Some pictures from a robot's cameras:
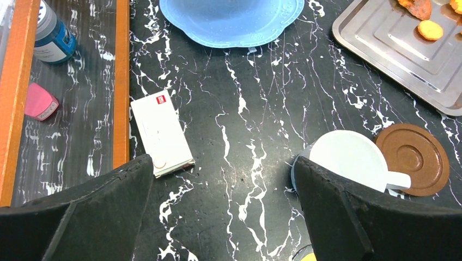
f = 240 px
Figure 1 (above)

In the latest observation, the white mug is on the right.
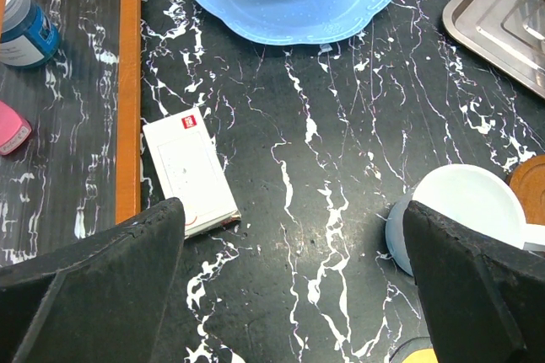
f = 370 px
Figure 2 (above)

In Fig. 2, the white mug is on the right.
